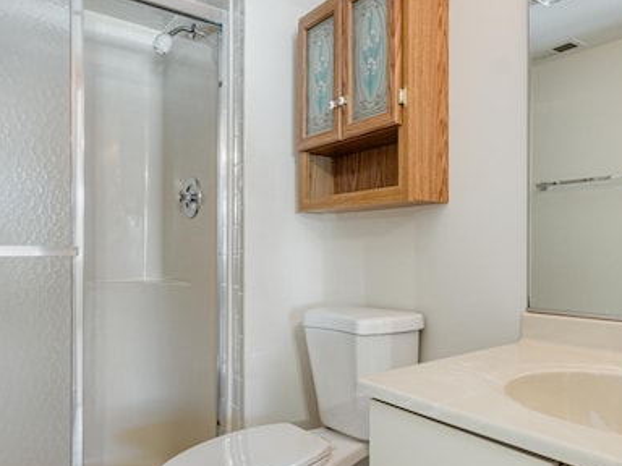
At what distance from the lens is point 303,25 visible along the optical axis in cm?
179

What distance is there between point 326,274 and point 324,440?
0.76 metres

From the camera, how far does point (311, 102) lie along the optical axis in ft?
5.74

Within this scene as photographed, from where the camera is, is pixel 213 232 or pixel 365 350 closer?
pixel 365 350

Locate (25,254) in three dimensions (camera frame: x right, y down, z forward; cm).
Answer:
(-89, 7, 168)

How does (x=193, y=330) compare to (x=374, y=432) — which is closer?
(x=374, y=432)

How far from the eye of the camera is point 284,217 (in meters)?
1.90

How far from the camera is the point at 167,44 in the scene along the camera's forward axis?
243 centimetres

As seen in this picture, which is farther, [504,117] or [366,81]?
[366,81]

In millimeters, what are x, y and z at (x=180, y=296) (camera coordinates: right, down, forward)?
(-593, 305, 2348)

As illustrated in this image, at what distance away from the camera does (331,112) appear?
1.63 metres

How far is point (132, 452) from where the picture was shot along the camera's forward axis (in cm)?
229

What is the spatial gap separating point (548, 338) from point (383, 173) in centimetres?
79

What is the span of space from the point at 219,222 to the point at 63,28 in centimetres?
80

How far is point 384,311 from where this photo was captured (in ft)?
5.22

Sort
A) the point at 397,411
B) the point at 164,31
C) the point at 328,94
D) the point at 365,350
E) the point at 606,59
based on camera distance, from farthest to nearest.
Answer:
the point at 164,31
the point at 328,94
the point at 365,350
the point at 606,59
the point at 397,411

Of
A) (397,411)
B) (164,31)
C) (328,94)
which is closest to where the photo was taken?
(397,411)

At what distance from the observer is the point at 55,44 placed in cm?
175

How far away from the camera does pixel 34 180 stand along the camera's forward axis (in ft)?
5.74

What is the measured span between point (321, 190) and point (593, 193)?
1014 millimetres

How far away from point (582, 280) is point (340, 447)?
0.82 m

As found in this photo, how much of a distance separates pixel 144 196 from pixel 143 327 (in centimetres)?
67

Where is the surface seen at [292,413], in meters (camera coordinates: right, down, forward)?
(-0.06, 0.70, 1.85)
